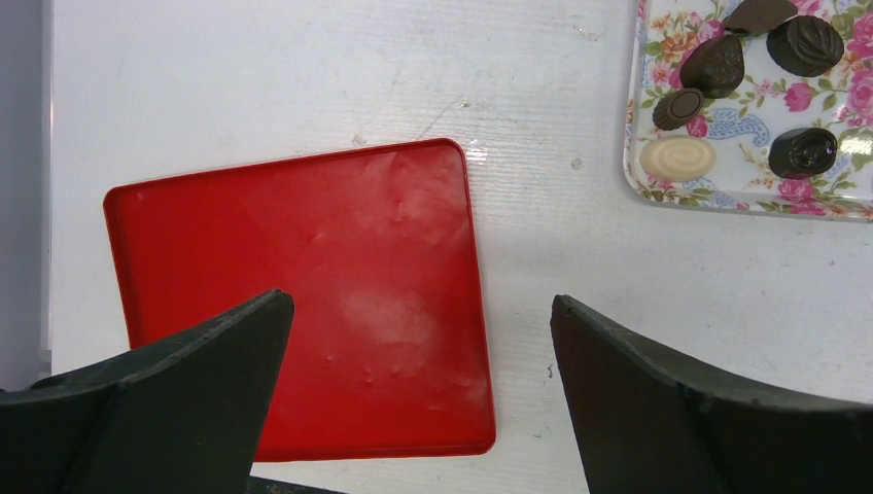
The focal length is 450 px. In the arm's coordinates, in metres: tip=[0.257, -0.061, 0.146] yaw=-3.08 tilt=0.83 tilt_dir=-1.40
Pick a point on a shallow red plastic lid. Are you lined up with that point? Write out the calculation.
Shallow red plastic lid: at (341, 228)
Where the gripper would land if lowered straight down: (454, 266)
Error right in the image ≈ -0.075 m
Error up in the image ≈ 0.024 m
Image right, in the arm's axes = (cos(yaw), sin(yaw)) = (cos(-3.08), sin(-3.08)) = (-0.998, -0.062)
Image up, in the arm's axes = (-sin(yaw), cos(yaw)) = (0.062, -0.998)
Move = error right × image right + error up × image up = -0.075 × (-0.998, -0.062) + 0.024 × (0.062, -0.998) = (0.076, -0.019) m
Target = tip + move = (0.257, -0.061) + (0.076, -0.019) = (0.333, -0.080) m
Distance to move = √(0.076² + (-0.019)²) = 0.078 m
Lined up (within 0.02 m)? 0.078 ≥ 0.02, so no
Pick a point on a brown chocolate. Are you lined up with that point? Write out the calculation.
Brown chocolate: at (713, 67)
Where the gripper would land if lowered straight down: (454, 266)
Error right in the image ≈ 0.141 m
Error up in the image ≈ 0.113 m
Image right, in the arm's axes = (cos(yaw), sin(yaw)) = (cos(-3.08), sin(-3.08)) = (-0.998, -0.062)
Image up, in the arm's axes = (-sin(yaw), cos(yaw)) = (0.062, -0.998)
Move = error right × image right + error up × image up = 0.141 × (-0.998, -0.062) + 0.113 × (0.062, -0.998) = (-0.134, -0.122) m
Target = tip + move = (0.257, -0.061) + (-0.134, -0.122) = (0.123, -0.183) m
Distance to move = √((-0.134)² + (-0.122)²) = 0.181 m
Lined up (within 0.02 m)? 0.181 ≥ 0.02, so no
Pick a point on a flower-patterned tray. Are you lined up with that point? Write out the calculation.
Flower-patterned tray: at (780, 102)
Where the gripper would land if lowered straight down: (454, 266)
Error right in the image ≈ 0.184 m
Error up in the image ≈ 0.097 m
Image right, in the arm's axes = (cos(yaw), sin(yaw)) = (cos(-3.08), sin(-3.08)) = (-0.998, -0.062)
Image up, in the arm's axes = (-sin(yaw), cos(yaw)) = (0.062, -0.998)
Move = error right × image right + error up × image up = 0.184 × (-0.998, -0.062) + 0.097 × (0.062, -0.998) = (-0.178, -0.108) m
Target = tip + move = (0.257, -0.061) + (-0.178, -0.108) = (0.079, -0.169) m
Distance to move = √((-0.178)² + (-0.108)²) = 0.208 m
Lined up (within 0.02 m)? 0.208 ≥ 0.02, so no
